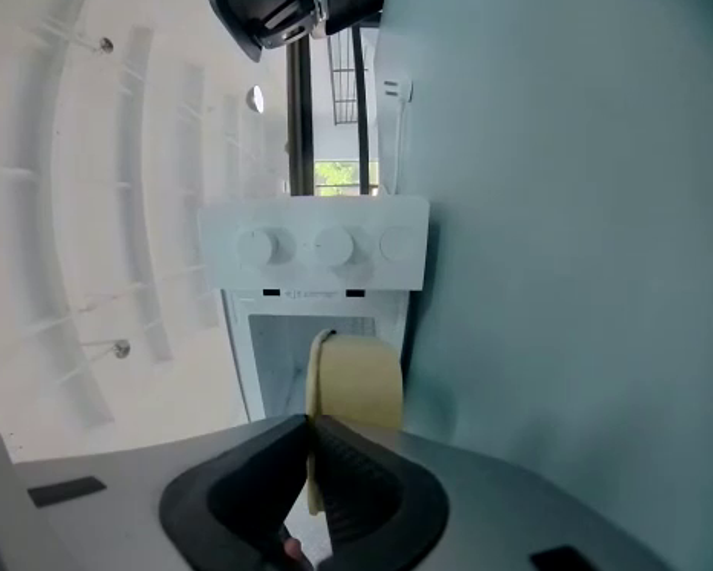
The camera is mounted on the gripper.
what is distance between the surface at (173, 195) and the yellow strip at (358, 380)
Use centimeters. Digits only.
465
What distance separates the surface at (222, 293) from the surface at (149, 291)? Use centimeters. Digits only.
375
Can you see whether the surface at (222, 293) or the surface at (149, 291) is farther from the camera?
surface at (149, 291)
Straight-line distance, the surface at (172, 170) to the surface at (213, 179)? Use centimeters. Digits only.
102
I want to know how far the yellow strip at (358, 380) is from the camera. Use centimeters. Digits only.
11
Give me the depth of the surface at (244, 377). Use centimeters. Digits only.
30
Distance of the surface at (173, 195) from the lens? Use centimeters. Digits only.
314
